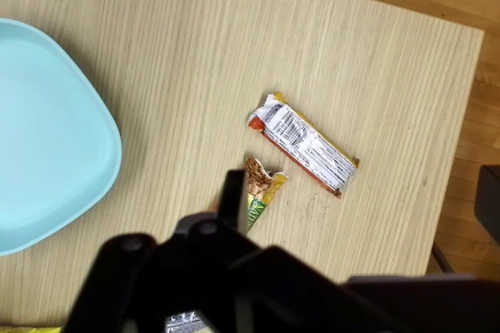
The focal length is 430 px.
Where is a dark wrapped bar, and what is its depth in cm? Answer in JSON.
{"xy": [182, 327], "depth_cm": 42.8}
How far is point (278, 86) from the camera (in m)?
0.431
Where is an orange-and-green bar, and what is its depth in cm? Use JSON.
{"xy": [258, 190], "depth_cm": 41.5}
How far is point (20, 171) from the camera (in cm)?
39.7
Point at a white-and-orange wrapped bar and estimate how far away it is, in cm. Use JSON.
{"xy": [307, 143], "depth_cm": 41.7}
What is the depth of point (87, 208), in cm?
38.3
